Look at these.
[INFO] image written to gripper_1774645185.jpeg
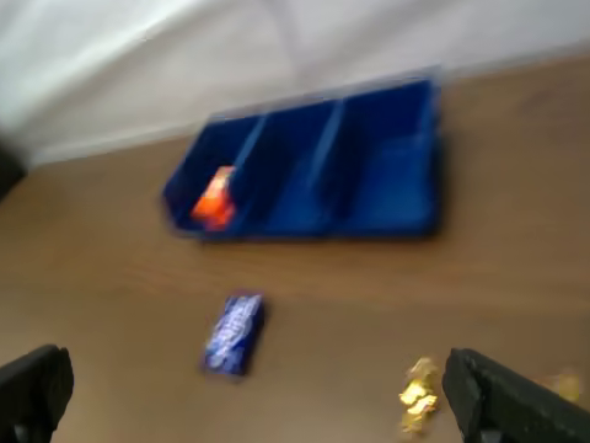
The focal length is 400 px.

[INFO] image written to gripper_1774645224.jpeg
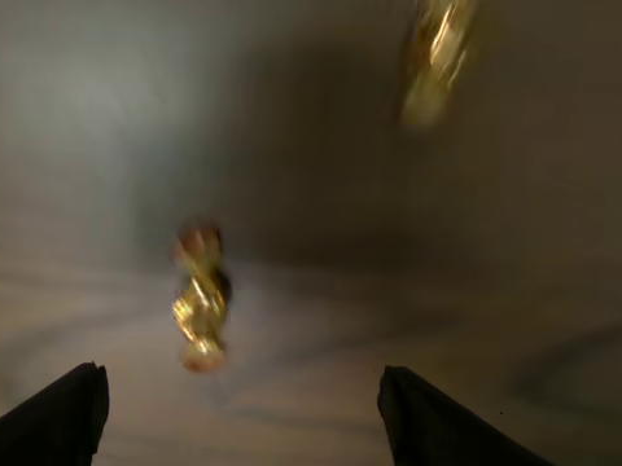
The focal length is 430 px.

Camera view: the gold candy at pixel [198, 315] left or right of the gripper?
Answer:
left
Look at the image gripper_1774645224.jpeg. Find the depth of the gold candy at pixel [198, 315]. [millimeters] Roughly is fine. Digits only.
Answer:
169
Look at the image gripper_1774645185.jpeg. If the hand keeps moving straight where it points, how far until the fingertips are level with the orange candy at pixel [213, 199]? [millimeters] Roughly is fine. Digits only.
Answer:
360
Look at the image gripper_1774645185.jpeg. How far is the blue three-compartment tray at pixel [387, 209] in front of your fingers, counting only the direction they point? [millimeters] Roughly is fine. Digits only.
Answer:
300
